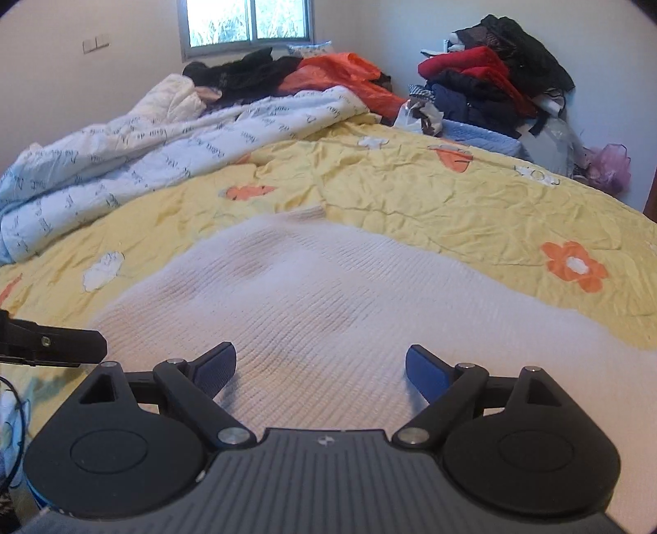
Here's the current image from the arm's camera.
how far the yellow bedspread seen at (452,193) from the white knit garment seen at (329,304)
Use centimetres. 29
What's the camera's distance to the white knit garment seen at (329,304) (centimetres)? 20
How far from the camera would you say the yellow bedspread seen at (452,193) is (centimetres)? 40
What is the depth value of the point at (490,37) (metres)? 1.15
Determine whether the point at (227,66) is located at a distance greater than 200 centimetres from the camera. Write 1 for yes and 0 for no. 0
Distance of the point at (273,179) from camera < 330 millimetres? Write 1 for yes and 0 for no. 0
